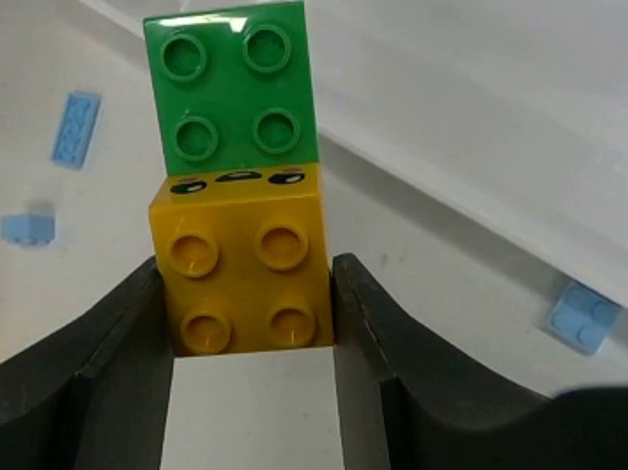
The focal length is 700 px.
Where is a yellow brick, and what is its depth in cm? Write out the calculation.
Location: (241, 272)
Endpoints: (232, 172), (249, 349)
Size in the image = √((249 - 232)² + (349 - 172)²) = 178 px
True size ≈ 3.4 cm
Depth = focal length × true size / size in the image = 700 × 3.4 / 178 = 13.4 cm
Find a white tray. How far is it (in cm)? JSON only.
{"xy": [505, 16], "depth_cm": 23.3}
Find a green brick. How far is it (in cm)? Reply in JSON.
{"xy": [232, 87], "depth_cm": 13.6}
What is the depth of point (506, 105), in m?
0.228
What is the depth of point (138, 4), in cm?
30.2
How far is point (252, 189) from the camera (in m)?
0.129
